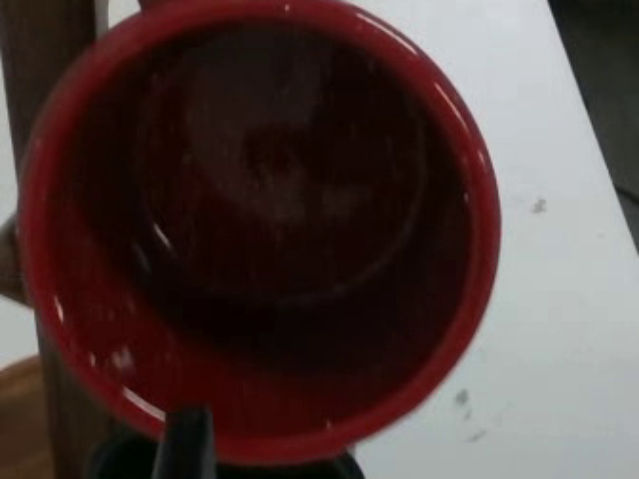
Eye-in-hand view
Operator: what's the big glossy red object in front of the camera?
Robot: a red mug or cup
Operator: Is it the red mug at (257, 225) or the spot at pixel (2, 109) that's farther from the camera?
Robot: The spot at pixel (2, 109)
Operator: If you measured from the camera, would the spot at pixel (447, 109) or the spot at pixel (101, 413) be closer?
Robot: The spot at pixel (447, 109)
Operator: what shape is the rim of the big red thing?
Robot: round, roughly a circle
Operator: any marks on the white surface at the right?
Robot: Yes, it has a few small grey smudges or spots.
